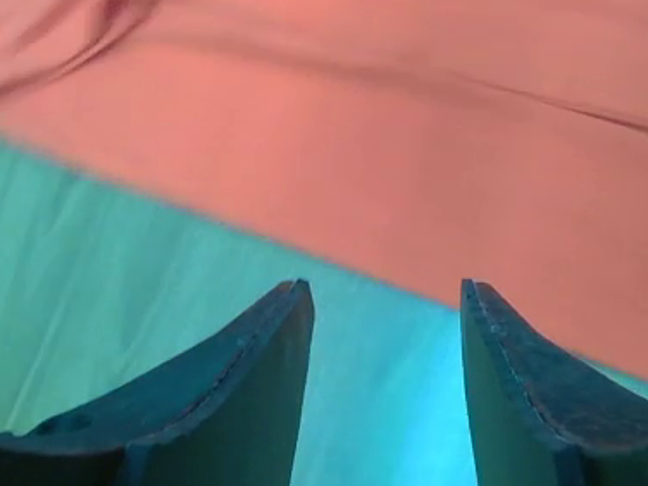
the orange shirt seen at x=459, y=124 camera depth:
323 mm.
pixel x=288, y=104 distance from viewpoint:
357 mm.
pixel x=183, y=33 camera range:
382 mm.
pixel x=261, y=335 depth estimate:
110 mm.
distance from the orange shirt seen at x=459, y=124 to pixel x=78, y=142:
220 mm.
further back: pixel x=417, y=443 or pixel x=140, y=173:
Pixel x=140, y=173.
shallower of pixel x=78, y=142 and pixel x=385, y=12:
Pixel x=385, y=12.
